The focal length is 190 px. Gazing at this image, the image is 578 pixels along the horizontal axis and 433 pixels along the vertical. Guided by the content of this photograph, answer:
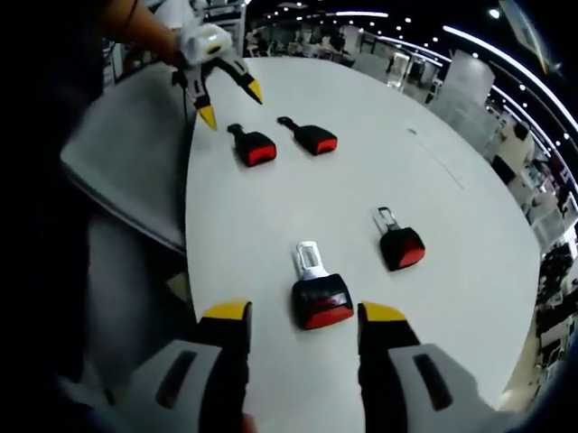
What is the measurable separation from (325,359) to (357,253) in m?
0.127

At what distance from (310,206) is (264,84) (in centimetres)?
62.0

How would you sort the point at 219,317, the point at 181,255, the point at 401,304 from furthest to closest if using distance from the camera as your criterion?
the point at 181,255 → the point at 401,304 → the point at 219,317

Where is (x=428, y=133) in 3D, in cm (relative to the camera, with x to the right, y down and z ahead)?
(48.9, -32.3, 52.1)

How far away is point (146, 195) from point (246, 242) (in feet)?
0.447

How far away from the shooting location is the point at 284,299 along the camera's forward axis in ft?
0.587

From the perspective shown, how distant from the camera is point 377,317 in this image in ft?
0.270

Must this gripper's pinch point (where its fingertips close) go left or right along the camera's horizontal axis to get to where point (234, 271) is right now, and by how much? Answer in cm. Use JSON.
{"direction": "left", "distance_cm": 6.8}

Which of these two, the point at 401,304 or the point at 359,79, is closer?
the point at 401,304

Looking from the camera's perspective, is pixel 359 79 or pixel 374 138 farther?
pixel 359 79

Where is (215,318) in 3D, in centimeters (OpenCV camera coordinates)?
(-4.0, 4.9, 8.0)

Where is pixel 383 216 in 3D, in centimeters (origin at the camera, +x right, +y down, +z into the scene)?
(12.4, -0.5, 25.0)

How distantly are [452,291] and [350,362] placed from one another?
181 mm

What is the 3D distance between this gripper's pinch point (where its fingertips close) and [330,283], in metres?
0.048

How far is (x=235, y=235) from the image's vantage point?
0.703 ft

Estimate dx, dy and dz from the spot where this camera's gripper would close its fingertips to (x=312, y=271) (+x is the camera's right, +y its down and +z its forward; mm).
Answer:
(13, -8, 67)

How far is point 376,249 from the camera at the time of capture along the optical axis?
0.728ft

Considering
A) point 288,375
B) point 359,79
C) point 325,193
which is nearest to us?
point 288,375

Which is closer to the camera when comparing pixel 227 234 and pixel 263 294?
pixel 263 294

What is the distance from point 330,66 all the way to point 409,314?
165.2 cm

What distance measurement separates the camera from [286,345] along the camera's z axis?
152 millimetres

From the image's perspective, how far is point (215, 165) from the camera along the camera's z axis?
0.282 metres

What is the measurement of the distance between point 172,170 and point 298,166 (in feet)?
0.698

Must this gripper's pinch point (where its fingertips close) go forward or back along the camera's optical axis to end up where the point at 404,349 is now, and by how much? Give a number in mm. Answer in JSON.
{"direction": "back", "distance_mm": 72}

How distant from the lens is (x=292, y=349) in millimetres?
151

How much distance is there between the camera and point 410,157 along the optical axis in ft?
1.218

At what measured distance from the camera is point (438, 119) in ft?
2.379
